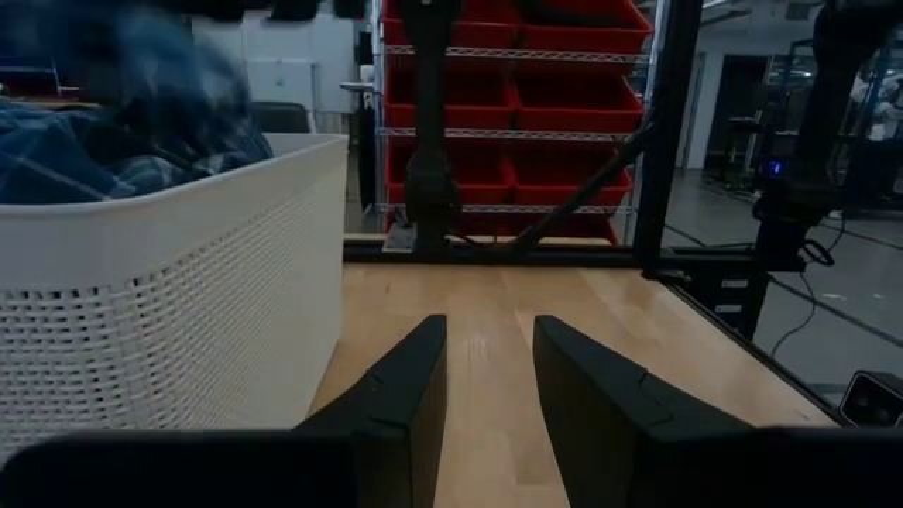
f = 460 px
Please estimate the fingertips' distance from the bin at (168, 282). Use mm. 115
